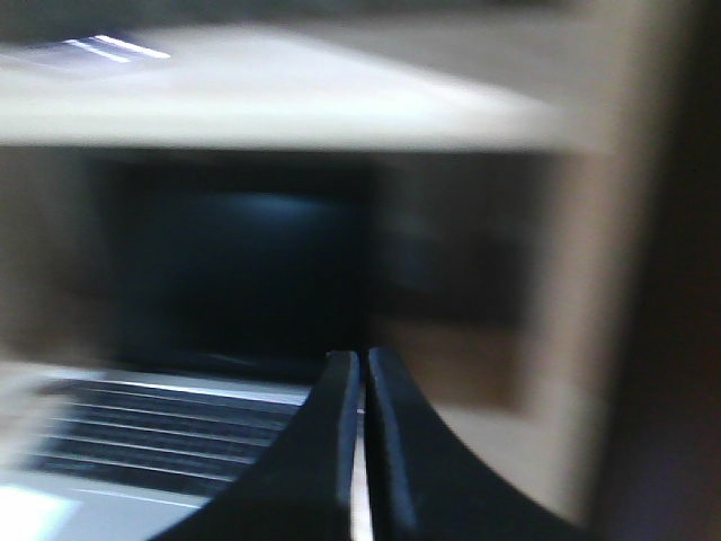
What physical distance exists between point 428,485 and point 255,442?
1.412ft

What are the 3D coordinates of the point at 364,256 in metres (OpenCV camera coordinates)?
(0.004, 0.004, 0.530)

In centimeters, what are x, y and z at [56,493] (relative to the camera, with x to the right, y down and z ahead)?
(-24.2, 19.2, 44.8)

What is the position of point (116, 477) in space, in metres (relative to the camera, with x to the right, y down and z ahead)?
(-0.197, 0.182, 0.455)

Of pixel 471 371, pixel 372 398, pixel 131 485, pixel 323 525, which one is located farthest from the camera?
pixel 471 371

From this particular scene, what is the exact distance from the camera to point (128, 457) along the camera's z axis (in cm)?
47.1

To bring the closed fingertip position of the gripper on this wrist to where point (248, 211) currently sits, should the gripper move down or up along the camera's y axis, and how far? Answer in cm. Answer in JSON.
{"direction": "up", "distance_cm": 7.0}

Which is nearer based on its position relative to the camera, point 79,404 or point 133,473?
point 133,473

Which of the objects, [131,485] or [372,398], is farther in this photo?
[131,485]

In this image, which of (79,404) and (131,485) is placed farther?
(79,404)

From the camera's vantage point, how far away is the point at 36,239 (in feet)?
2.270

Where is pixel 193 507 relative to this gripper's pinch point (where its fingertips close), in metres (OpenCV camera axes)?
(-0.126, 0.163, 0.304)

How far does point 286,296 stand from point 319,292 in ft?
0.109

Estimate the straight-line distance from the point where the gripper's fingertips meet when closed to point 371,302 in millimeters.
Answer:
440

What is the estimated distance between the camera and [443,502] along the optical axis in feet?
0.215

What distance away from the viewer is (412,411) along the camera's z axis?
3.52 inches

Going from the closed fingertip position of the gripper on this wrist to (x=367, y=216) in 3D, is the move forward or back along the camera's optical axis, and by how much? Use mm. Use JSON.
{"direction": "forward", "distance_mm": 403}

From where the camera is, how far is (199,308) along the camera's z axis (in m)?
0.558

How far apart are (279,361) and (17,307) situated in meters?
0.350

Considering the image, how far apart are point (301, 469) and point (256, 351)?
493mm

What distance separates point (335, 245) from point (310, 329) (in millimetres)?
86

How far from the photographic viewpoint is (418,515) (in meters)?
0.062

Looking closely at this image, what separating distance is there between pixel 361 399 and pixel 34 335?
2.170ft

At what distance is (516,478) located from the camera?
1.331ft

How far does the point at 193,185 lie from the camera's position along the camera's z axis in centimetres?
53.8

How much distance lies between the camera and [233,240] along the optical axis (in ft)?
1.778

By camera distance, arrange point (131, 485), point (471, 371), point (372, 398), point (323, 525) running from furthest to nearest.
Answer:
1. point (471, 371)
2. point (131, 485)
3. point (372, 398)
4. point (323, 525)
